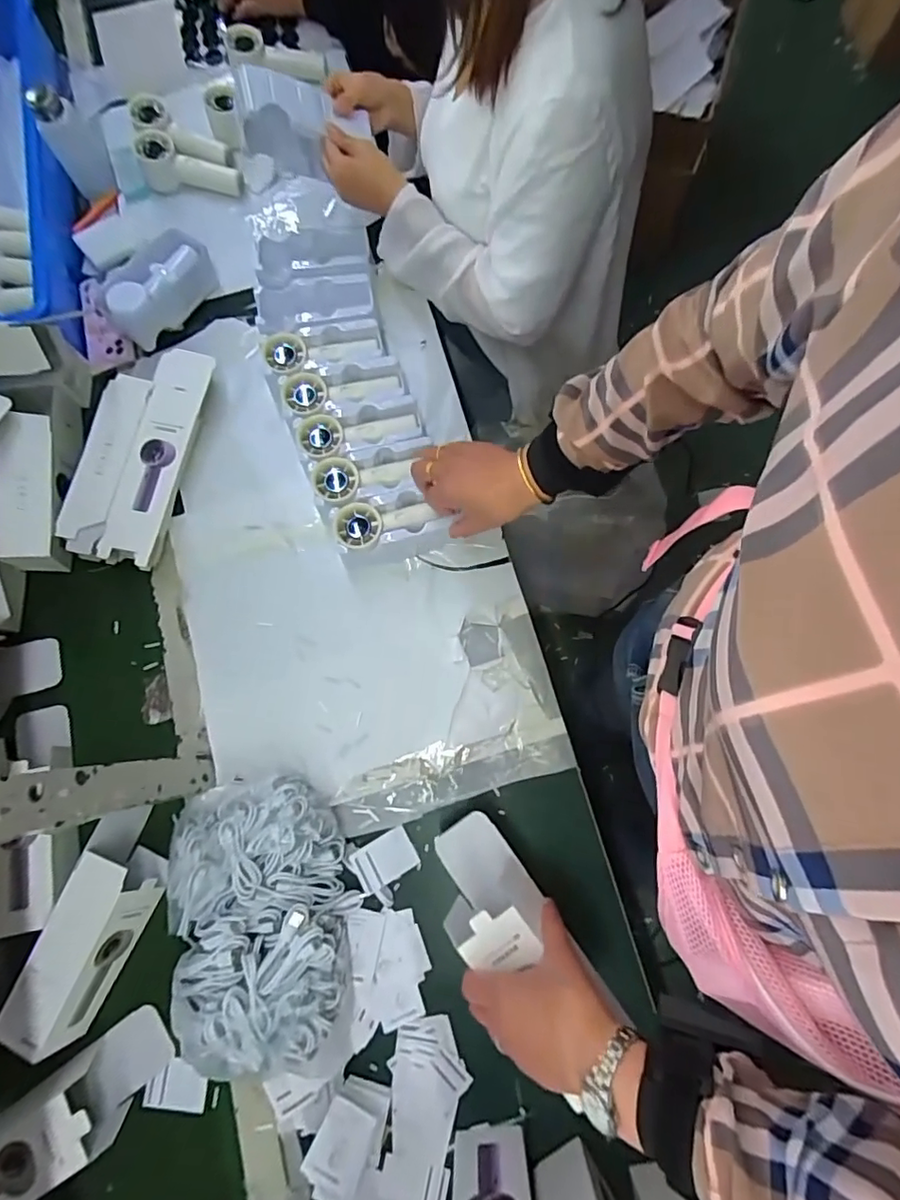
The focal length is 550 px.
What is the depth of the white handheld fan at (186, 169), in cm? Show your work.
Endpoints: (134, 141), (241, 195)
True size ≈ 17.9 cm
Apparent size = sqrt((241 - 134)^2 + (195 - 141)^2) = 120 px
Depth = focal length * true size / apparent size = 550 * 17.9 / 120 = 82.0 cm
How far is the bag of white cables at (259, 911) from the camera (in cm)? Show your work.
Endpoints: (257, 782), (262, 1078)
True size ≈ 31.0 cm
Apparent size = sqrt((262 - 257)^2 + (1078 - 782)^2) = 296 px
Depth = focal length * true size / apparent size = 550 * 31.0 / 296 = 57.6 cm
